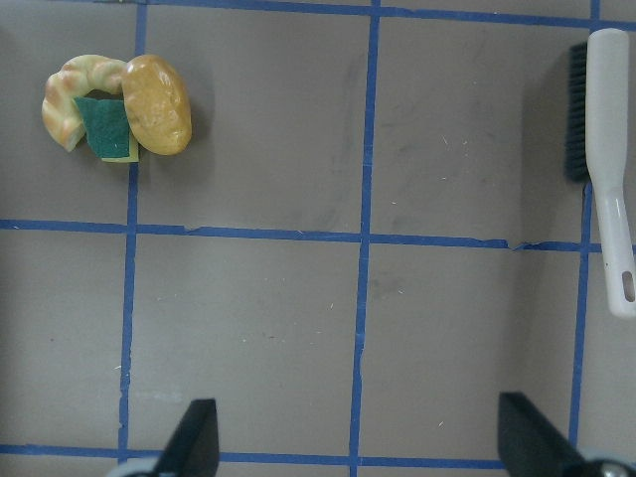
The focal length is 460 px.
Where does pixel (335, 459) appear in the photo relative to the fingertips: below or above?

below

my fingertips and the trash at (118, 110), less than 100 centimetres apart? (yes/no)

yes

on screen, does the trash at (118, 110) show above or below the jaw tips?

above

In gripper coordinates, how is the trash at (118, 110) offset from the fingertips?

left: 21.2 centimetres, up: 15.3 centimetres, forward: 30.6 centimetres

